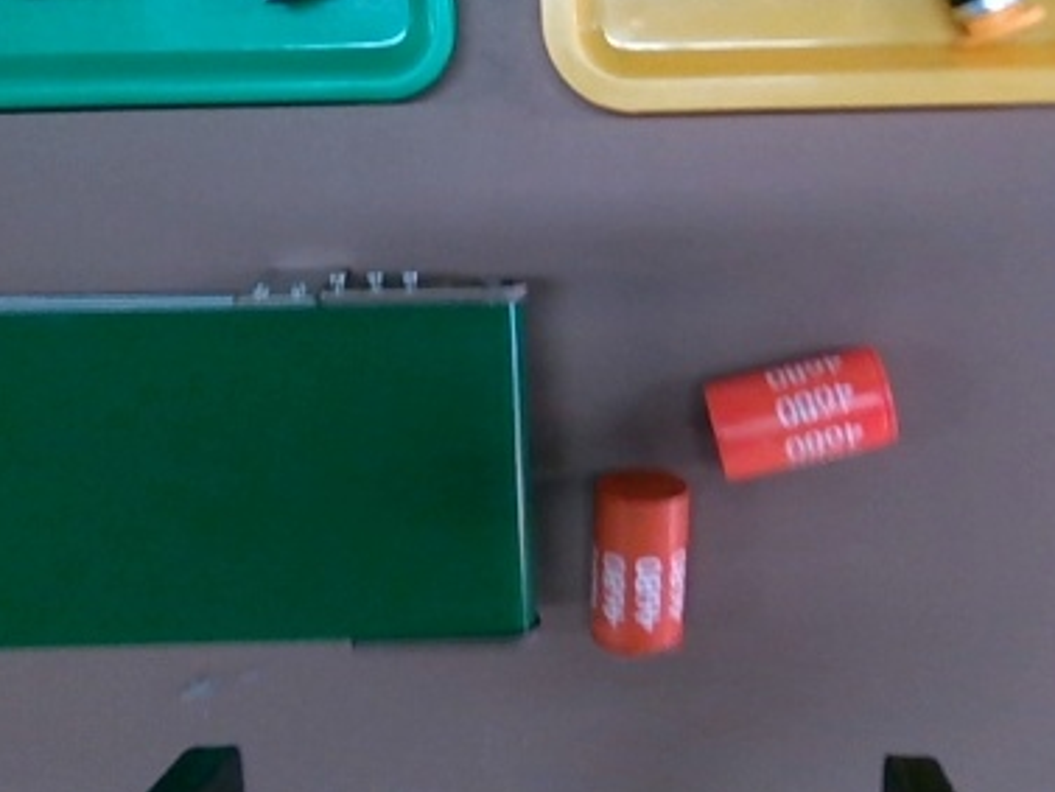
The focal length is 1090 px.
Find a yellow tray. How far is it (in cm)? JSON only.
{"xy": [673, 18], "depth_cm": 47.0}
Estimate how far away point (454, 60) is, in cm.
47.1
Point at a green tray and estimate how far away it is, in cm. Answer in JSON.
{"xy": [174, 26], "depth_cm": 46.1}
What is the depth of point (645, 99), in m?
0.455
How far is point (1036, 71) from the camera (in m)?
0.461
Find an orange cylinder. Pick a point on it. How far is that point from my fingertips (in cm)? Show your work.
Where the fingertips would meet: at (574, 782), depth ≈ 16.4 cm
Orange cylinder: at (642, 507), depth ≈ 49.3 cm
Forward = object depth - fingertip depth = 49.3 - 16.4 = 32.9 cm
Right of the fingertips ≈ 0.9 cm
Down from the fingertips ≈ -0.5 cm
Total distance = √(forward² + right² + down²) = √(32.9² + 0.9² + (-0.5)²) = 32.9 cm
